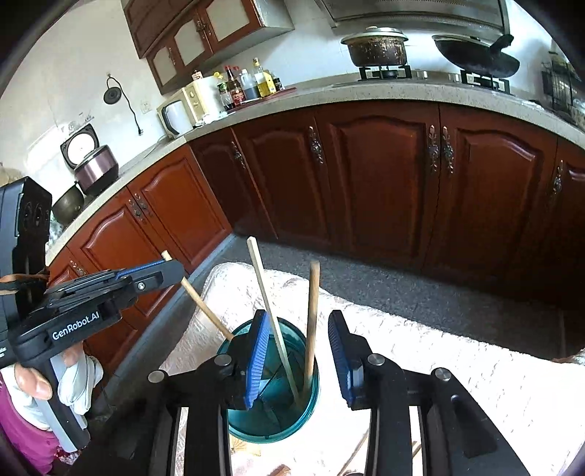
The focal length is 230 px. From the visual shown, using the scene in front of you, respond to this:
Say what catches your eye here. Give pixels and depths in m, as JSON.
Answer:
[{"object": "teal cup", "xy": [311, 388], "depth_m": 0.173}, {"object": "pale chopstick", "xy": [259, 270], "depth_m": 0.189}, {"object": "pale embossed cloth", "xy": [421, 330], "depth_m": 0.237}]

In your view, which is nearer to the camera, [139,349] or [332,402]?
[332,402]

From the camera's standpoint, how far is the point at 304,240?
3.796 ft

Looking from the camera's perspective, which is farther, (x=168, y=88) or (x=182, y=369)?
(x=168, y=88)

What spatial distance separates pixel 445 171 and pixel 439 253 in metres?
0.342

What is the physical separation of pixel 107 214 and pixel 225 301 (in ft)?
2.951

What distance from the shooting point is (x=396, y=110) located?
0.484 metres

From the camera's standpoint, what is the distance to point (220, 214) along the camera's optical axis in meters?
1.353

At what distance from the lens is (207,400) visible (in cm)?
5.7

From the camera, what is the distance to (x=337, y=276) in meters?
1.075

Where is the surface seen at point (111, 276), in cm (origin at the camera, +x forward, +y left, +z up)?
(14.3, 15.5, -1.4)

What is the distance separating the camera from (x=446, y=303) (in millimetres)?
794

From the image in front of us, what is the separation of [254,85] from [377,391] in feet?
4.307

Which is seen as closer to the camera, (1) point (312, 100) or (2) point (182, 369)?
(2) point (182, 369)

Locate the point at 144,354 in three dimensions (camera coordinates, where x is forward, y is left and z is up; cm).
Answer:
(101.5, 87.0, -54.2)

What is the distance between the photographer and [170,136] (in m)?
1.194

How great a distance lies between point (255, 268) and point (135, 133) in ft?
5.553

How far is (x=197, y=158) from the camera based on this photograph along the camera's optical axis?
42.80 inches
